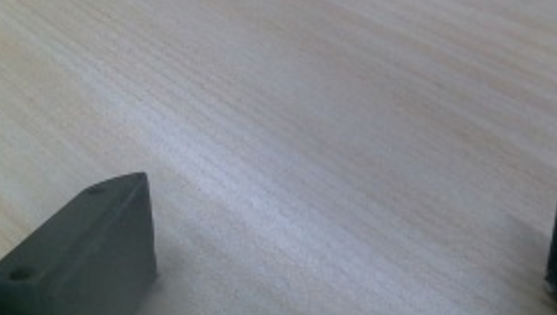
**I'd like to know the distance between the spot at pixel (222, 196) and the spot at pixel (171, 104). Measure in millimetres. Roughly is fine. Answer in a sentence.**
Measured in 3D, the distance from the spot at pixel (222, 196) to the spot at pixel (171, 104) is 29 mm.

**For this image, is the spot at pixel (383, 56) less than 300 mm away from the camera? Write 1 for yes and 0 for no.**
1

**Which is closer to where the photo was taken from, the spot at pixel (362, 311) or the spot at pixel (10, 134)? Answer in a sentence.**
In the comparison between the spot at pixel (362, 311) and the spot at pixel (10, 134), the closer to the camera is the spot at pixel (362, 311).

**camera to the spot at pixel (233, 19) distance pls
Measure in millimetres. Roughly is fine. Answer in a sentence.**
In this image, the depth of the spot at pixel (233, 19) is roughly 140 mm.

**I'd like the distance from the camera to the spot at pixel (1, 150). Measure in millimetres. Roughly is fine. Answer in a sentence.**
From the lens, the spot at pixel (1, 150) is about 123 mm away.

